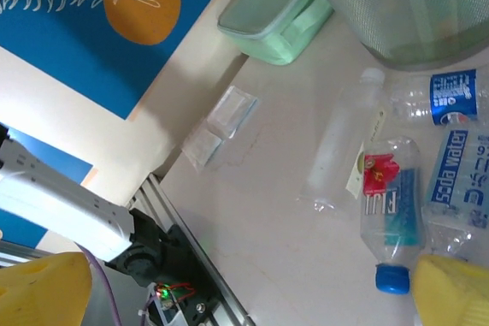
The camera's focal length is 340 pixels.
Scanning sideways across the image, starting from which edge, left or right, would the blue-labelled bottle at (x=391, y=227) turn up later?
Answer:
Left.
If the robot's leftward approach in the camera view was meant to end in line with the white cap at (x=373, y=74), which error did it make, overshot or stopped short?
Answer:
Overshot.
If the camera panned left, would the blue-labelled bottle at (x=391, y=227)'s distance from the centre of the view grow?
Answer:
Yes.
